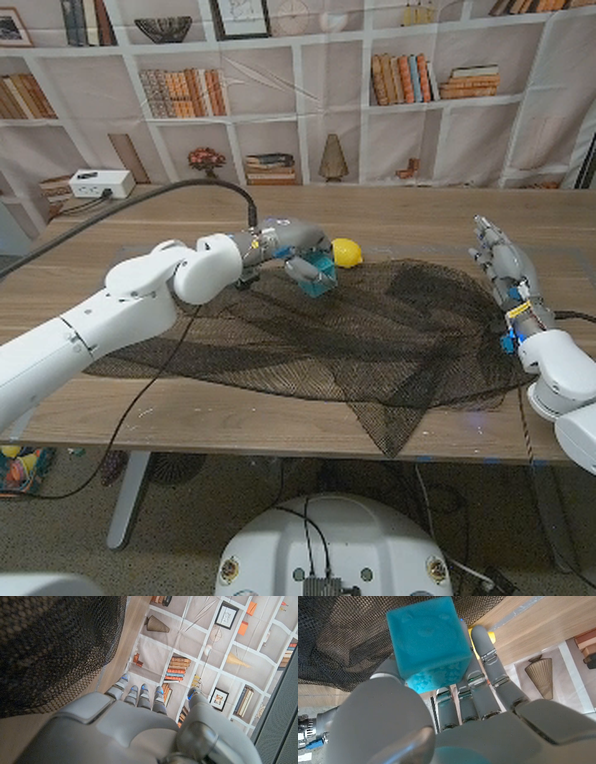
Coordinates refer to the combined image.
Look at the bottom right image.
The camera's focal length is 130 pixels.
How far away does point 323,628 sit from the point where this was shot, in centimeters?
19 centimeters

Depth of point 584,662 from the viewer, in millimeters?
366 millimeters

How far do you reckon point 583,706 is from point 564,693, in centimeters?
5 centimeters

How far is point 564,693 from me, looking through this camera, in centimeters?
39 centimeters

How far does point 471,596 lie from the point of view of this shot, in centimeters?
20 centimeters

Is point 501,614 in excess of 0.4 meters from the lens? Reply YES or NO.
NO

